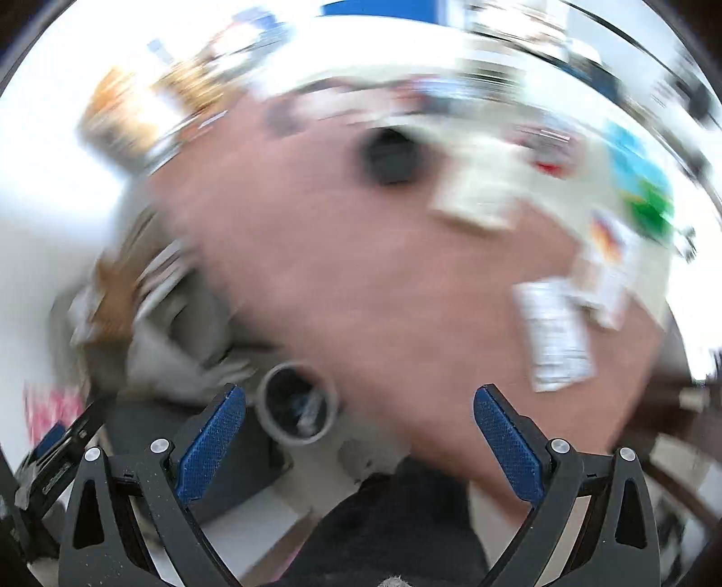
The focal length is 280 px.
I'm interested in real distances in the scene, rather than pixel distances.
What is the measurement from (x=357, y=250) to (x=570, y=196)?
0.928ft

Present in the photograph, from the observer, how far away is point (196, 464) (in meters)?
0.064

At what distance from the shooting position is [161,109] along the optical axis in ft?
1.301

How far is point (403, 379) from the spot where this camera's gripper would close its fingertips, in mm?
148

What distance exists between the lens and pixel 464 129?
12.00 inches

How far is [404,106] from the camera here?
1.095 ft

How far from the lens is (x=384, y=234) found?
0.300 metres

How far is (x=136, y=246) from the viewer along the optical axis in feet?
2.313

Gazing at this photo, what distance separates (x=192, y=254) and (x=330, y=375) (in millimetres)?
291

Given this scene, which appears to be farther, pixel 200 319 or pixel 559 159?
pixel 200 319

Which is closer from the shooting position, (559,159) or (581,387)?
(581,387)

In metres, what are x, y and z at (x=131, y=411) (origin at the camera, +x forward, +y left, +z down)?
(0.533, 0.629, 0.293)

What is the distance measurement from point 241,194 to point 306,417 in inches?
27.07

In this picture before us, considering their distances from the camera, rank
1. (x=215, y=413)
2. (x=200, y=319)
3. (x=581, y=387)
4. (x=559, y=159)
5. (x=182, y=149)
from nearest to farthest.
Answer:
(x=215, y=413), (x=581, y=387), (x=559, y=159), (x=182, y=149), (x=200, y=319)

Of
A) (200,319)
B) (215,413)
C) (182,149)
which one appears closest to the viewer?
(215,413)

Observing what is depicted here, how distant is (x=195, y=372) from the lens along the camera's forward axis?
67.3 centimetres

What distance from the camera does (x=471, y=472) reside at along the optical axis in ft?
0.766

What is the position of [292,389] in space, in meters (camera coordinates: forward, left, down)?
(0.932, 0.236, 0.299)

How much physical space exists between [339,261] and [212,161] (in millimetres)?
339

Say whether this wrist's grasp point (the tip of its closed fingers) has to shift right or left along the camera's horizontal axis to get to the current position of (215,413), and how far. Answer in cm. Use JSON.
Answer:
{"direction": "left", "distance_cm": 5.1}

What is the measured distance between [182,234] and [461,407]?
18.55 inches

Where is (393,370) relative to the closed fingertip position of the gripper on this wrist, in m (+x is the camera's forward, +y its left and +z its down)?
(0.141, -0.034, 0.029)

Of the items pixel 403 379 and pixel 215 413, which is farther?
pixel 403 379

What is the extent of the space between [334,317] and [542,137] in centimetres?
38.0

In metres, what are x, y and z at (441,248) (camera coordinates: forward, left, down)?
(0.282, -0.087, -0.060)

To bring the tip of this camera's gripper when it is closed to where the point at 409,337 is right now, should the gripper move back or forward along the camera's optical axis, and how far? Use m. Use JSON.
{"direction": "forward", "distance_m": 0.144}

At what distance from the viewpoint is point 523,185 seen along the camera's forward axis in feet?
0.892
